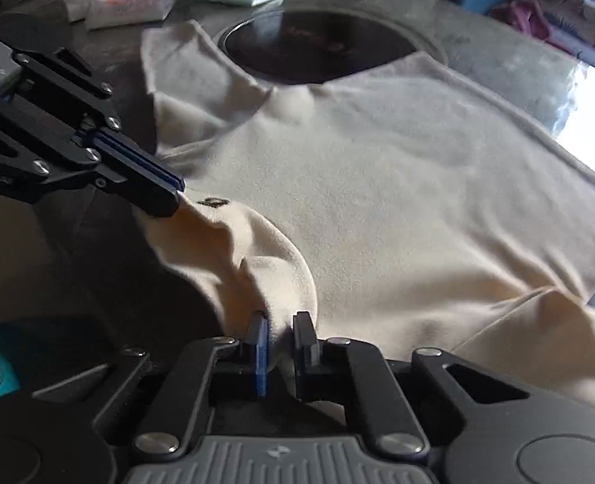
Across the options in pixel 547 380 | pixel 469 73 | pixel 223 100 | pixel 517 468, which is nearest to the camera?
pixel 517 468

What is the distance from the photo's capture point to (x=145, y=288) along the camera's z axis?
22.4 centimetres

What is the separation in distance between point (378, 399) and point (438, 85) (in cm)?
38.2

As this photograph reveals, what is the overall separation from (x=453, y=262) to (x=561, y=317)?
74 mm

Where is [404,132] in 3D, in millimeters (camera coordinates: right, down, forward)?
(88, -88, 322)

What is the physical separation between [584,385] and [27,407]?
0.754 feet

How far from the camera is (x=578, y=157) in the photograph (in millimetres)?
326

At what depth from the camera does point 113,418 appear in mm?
67

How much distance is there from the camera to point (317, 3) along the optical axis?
0.553m

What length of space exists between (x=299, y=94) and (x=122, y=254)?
199 mm

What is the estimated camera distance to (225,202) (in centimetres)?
22.5

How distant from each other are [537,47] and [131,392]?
26.87 inches

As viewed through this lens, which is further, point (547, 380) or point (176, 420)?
point (547, 380)

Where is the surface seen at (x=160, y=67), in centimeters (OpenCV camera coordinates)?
(-14.5, -18.5, 39.4)

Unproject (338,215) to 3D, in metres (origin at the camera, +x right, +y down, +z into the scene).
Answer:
(0.025, -0.016, 0.254)

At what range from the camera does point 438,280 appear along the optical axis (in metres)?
0.225

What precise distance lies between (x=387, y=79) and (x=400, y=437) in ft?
1.259

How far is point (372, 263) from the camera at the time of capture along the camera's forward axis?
0.231 meters

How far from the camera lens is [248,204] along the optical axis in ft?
0.848

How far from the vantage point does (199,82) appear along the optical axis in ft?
1.223

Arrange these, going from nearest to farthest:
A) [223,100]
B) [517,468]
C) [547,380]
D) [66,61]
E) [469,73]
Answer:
1. [517,468]
2. [547,380]
3. [66,61]
4. [223,100]
5. [469,73]

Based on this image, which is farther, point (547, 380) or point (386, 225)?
point (386, 225)

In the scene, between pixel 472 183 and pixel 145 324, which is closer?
pixel 145 324
